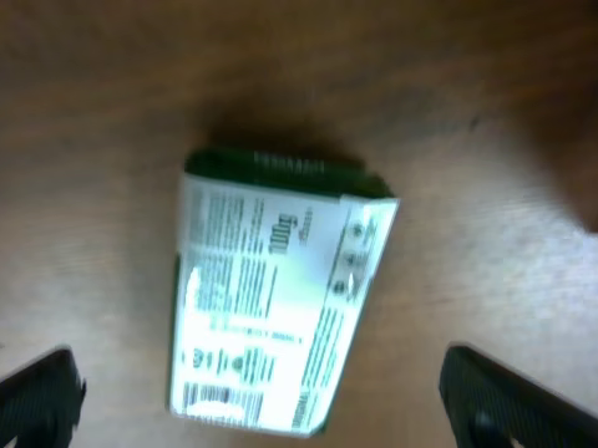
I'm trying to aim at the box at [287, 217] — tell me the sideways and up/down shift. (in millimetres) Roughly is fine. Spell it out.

Six millimetres right; twenty-nine millimetres up.

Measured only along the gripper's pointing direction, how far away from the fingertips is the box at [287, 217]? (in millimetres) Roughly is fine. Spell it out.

Twenty-two millimetres.

